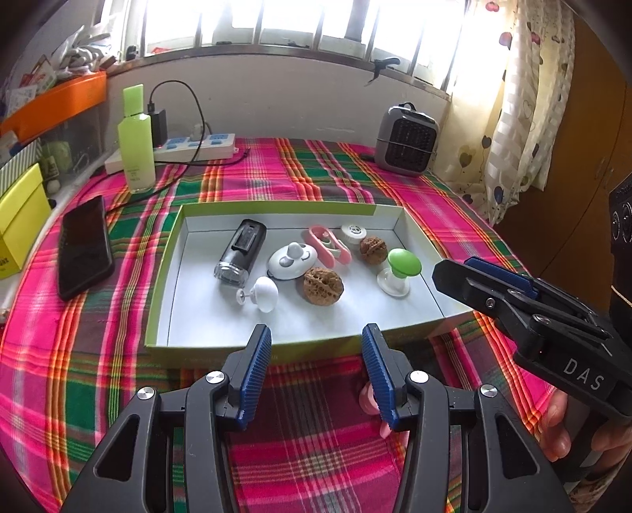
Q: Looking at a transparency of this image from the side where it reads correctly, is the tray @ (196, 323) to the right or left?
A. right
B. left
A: B.
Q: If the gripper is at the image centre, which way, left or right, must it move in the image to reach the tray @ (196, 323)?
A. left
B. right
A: A.
